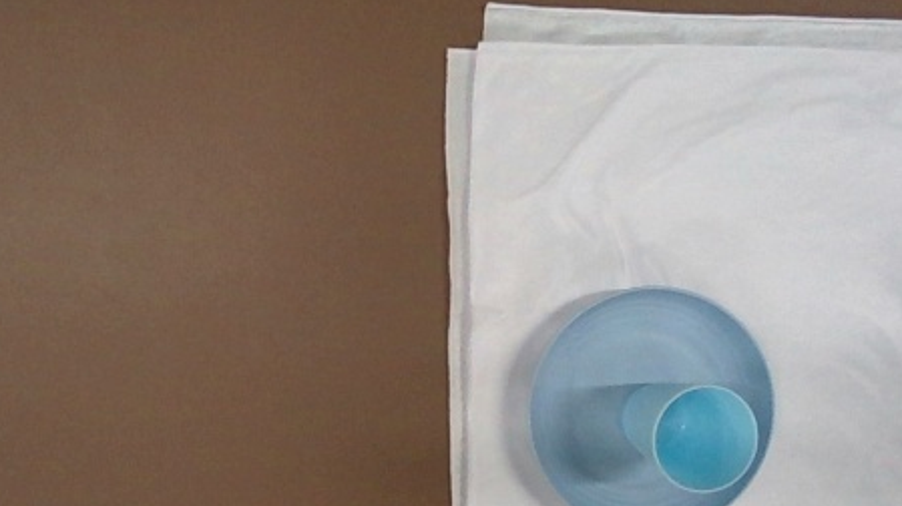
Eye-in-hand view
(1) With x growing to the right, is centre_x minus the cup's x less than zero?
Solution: Yes
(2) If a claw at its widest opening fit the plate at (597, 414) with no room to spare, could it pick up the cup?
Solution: Yes
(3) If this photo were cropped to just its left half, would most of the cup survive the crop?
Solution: No
